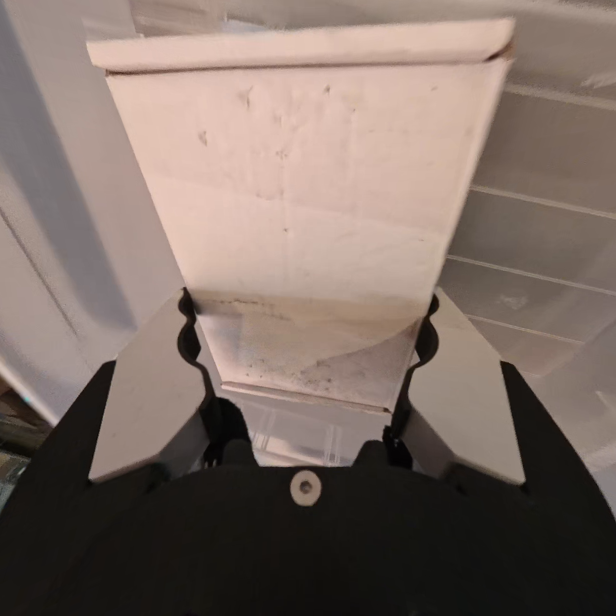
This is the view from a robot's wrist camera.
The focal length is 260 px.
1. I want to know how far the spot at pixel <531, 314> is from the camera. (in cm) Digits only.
15.4
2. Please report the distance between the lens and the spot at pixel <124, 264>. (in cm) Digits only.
19.3
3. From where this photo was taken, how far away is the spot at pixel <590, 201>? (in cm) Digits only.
11.5
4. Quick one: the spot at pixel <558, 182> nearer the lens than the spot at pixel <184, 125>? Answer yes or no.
No.
